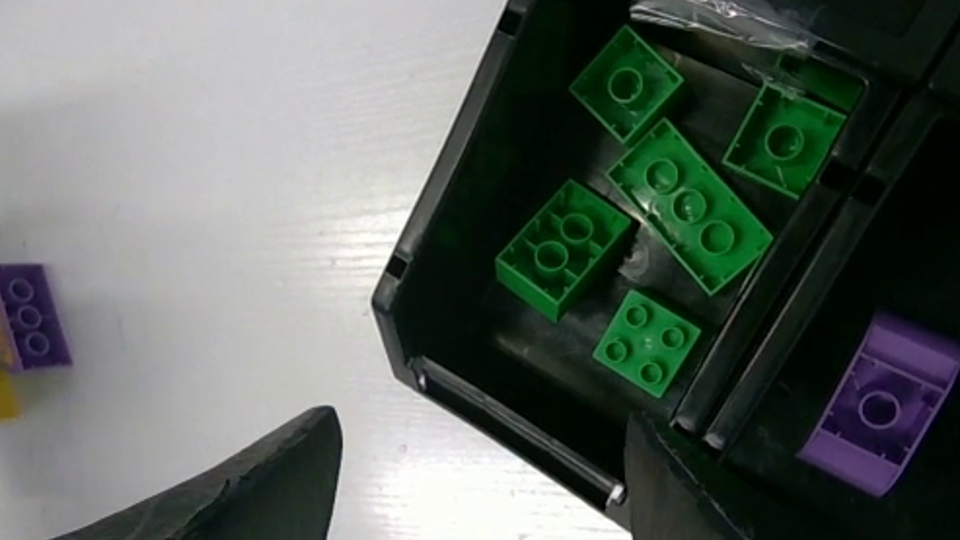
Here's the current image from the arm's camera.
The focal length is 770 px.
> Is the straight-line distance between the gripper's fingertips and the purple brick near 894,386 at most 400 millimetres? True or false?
true
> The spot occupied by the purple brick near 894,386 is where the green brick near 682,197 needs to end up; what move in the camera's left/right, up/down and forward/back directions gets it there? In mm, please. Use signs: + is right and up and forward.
(65, -70, -32)
